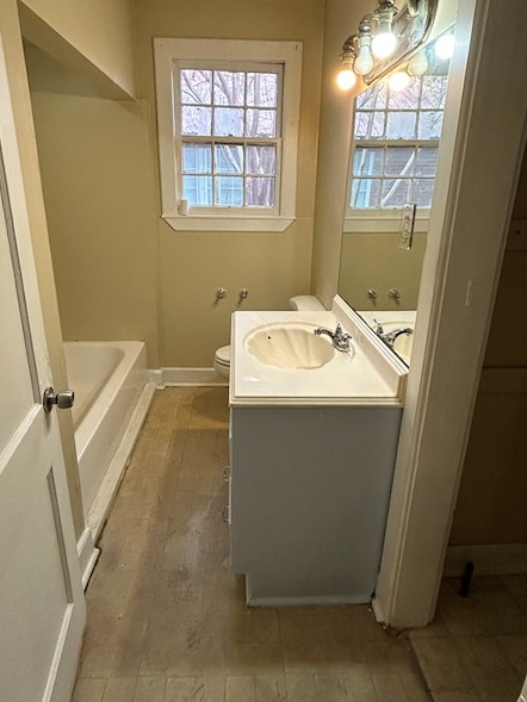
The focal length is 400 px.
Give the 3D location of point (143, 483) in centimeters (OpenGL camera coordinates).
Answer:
(-62, -66, -212)

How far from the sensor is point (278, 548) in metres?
1.46

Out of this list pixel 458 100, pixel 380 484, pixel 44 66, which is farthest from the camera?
pixel 44 66

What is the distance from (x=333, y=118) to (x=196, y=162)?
3.08ft

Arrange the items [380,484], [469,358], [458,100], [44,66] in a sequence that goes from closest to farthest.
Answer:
[458,100] → [469,358] → [380,484] → [44,66]

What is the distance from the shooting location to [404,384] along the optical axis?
126cm

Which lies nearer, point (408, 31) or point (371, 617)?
point (408, 31)

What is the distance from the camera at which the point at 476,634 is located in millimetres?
1474

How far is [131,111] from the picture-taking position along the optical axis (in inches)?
93.2

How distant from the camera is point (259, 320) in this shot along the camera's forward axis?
1.84 meters

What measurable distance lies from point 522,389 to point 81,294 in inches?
103

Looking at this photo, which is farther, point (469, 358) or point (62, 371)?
point (62, 371)

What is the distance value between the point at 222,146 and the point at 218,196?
32 cm

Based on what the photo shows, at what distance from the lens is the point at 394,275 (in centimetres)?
149

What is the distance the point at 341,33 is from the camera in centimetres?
193

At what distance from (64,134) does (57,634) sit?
255cm

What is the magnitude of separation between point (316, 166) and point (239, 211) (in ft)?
1.94

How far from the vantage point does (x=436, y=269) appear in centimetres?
104

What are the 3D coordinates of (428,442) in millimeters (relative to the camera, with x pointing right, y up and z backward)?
(470, -253, -1200)

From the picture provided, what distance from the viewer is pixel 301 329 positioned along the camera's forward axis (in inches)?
71.8

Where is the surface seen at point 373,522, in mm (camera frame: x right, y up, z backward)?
(372, -572, -1448)

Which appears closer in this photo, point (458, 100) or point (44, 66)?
point (458, 100)

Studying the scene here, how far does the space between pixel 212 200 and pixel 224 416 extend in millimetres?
1461
